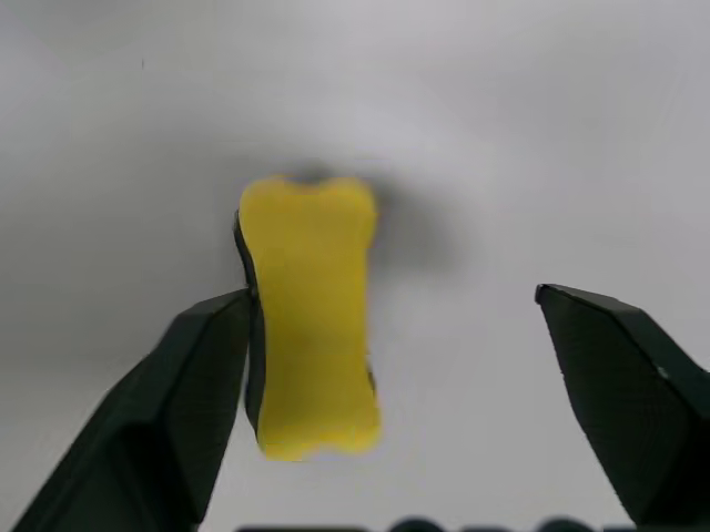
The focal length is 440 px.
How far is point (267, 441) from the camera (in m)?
0.11
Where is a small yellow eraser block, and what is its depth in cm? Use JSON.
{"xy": [306, 233], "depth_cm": 10.9}
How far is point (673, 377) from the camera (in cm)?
6.4
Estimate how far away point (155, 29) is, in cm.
11.5
